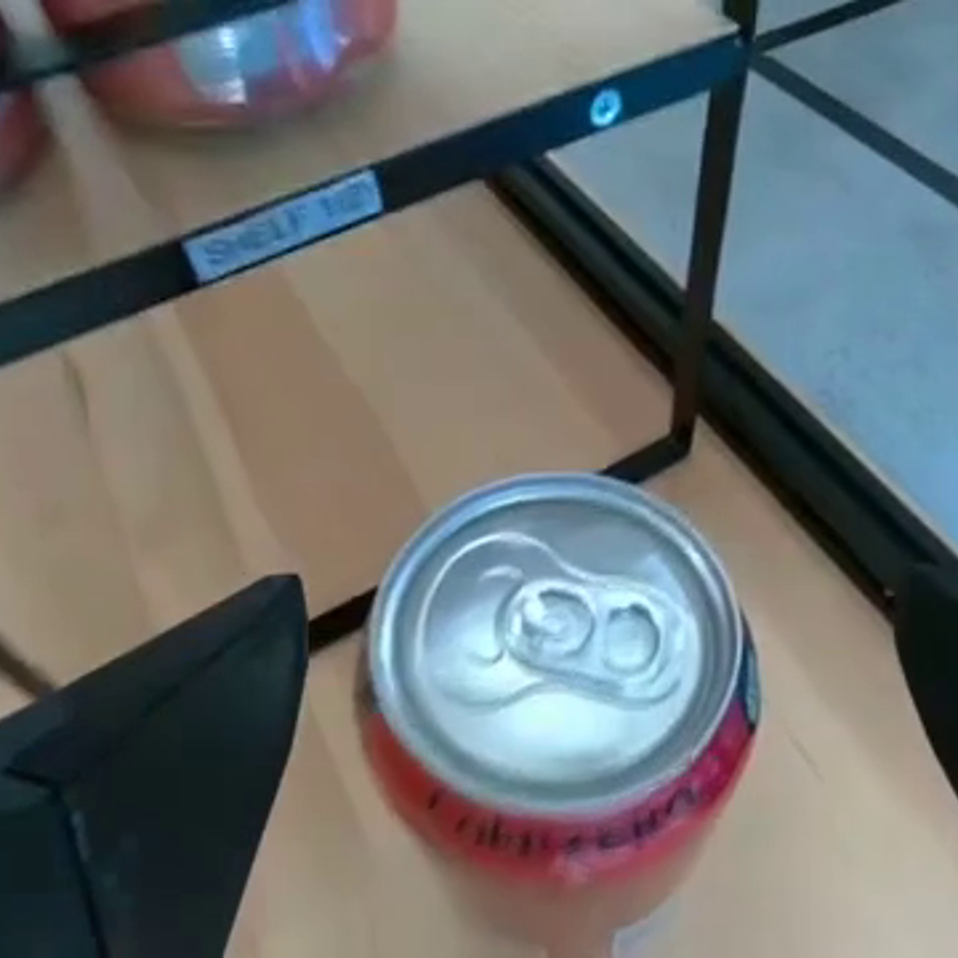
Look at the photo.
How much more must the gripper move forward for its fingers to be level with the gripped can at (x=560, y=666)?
1.1 centimeters
